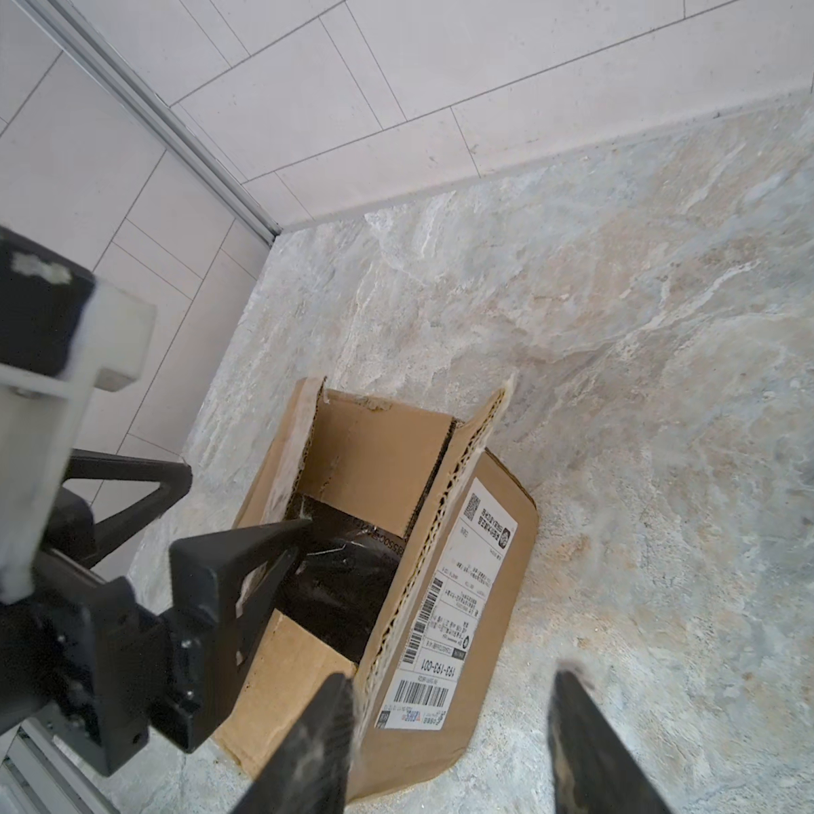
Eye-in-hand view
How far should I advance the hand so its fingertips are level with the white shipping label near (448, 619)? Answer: 13 centimeters.
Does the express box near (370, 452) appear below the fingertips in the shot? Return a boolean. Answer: False.
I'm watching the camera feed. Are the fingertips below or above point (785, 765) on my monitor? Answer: The fingertips appear above point (785, 765) in the shot.
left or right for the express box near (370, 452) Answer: Left.
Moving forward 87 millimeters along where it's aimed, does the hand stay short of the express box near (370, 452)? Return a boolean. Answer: True
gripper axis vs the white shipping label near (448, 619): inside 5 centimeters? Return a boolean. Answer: False
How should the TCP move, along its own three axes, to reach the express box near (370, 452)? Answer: You'd move 4 centimeters to the left, 3 centimeters down and 16 centimeters forward.
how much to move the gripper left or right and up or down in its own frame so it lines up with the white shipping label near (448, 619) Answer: Right 1 centimeter / down 11 centimeters.
